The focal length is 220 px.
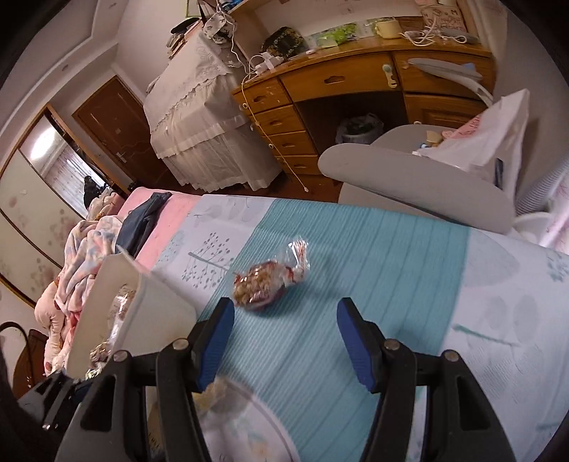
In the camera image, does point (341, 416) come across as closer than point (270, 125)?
Yes

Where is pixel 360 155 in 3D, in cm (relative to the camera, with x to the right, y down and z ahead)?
(8.4, -10.0, 21.9)

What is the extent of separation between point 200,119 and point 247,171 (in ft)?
1.538

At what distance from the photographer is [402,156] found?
0.636ft

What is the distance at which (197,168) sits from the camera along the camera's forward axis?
5.354 feet

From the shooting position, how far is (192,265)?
297 millimetres

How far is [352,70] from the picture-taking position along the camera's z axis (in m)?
0.555

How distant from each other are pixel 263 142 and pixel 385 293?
1.322 m

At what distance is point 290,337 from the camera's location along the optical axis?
0.173m

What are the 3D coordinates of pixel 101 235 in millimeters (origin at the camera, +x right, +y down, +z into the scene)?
(-1066, -55, 927)

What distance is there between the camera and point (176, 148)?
60.49 inches

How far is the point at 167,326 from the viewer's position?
0.192 metres

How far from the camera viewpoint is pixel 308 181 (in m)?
1.290

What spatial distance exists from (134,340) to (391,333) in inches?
8.95

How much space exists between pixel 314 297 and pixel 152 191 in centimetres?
146.0

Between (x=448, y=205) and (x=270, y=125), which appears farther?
(x=270, y=125)

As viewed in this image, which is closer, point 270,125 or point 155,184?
point 270,125

